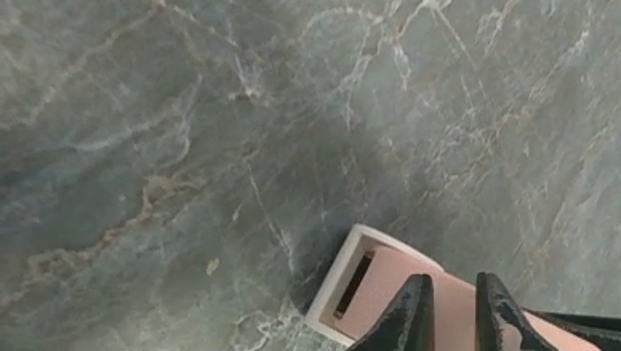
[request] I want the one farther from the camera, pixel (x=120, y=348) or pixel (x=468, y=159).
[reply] pixel (x=468, y=159)
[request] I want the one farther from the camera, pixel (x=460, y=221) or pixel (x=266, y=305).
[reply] pixel (x=460, y=221)
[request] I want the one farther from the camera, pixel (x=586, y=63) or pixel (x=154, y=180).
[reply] pixel (x=586, y=63)
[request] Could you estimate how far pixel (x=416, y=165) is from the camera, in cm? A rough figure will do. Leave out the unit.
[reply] 19
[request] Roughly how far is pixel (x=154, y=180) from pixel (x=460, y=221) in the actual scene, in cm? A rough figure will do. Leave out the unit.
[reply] 10
